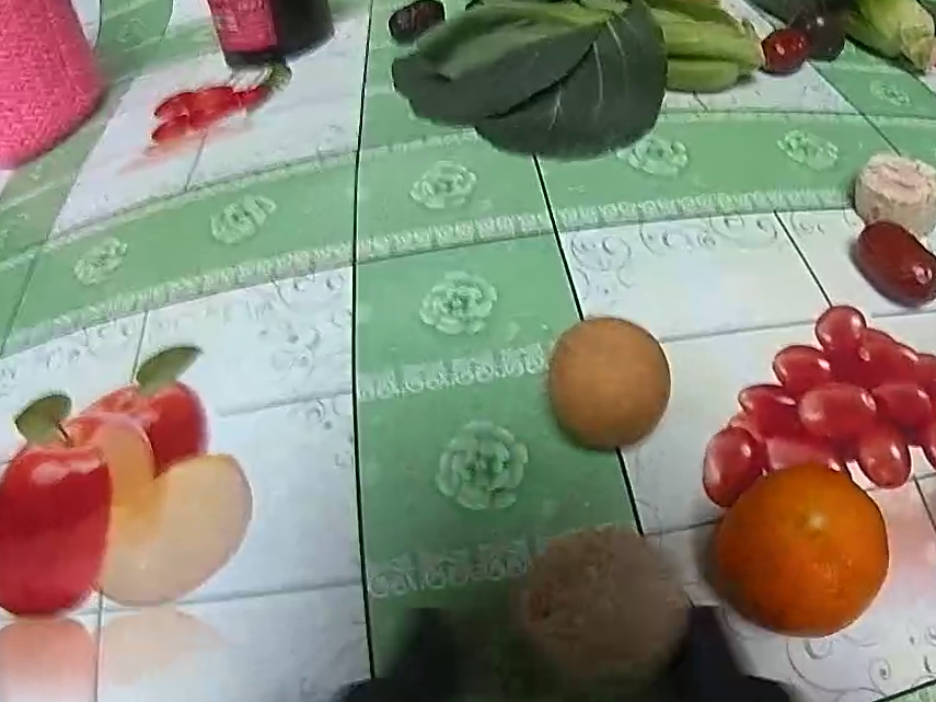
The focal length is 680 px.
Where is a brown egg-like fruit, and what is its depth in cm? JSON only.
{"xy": [605, 371], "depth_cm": 13.2}
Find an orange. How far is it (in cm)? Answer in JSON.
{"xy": [800, 550], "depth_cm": 10.9}
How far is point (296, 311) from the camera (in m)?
0.17
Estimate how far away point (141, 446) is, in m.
0.15
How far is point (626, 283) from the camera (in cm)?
17.4
